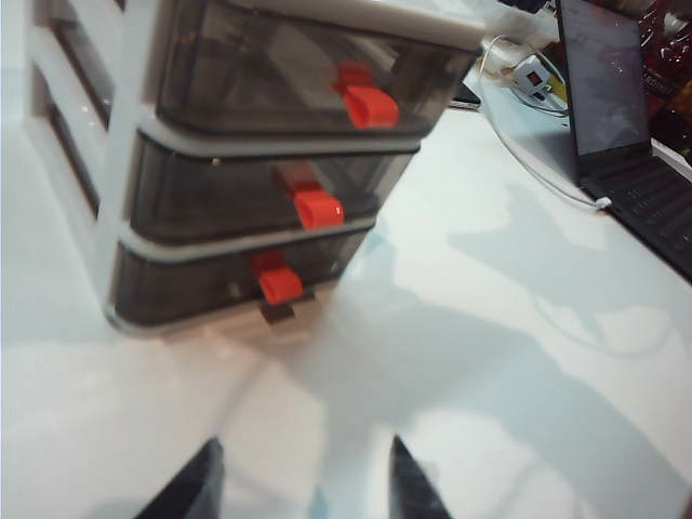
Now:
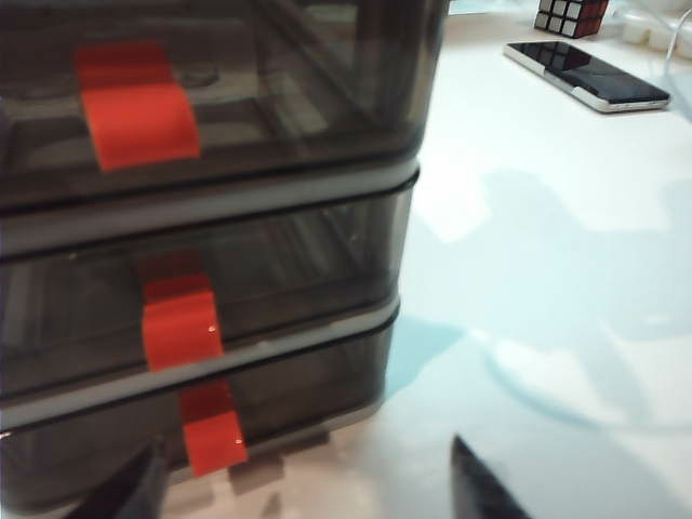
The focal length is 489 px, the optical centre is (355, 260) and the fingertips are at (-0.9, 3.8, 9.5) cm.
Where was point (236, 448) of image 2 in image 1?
[298, 287]
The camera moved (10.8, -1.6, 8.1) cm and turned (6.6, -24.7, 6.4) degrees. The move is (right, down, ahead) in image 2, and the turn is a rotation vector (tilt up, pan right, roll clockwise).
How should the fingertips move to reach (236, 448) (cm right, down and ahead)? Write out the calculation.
Match in image 1: (298, 287)
Lens distortion: small
With the camera's turn undone = (298, 287) rotated by (-6.6, 24.7, -6.4) degrees = (522, 342)
Parallax in x = 522 - 236 = 286 px
Pixels from centre = 522 - 355 = 167 px
Depth = (focal length · move right - pixels from centre · move ahead) / parallax = (489 · 10.8 - 167 · 8.1) / 286 = (5281.2 - 1352.7) / 286 = 3928.5 / 286 = 13.7 cm
Right of the camera = (x - centre x) · depth / focal length = (236 - 355) · 13.7 / 489 = -3.3 cm
Down from the camera = (y - centre y) · depth / focal length = (448 - 260) · 13.7 / 489 = 5.3 cm
From the fingertips = (right, down, depth) - fingertips = (-3.3, 5.3, 13.7) - (-0.9, 3.8, 9.5) = (-2.4, 1.5, 4.2) cm
Between the fingers? no
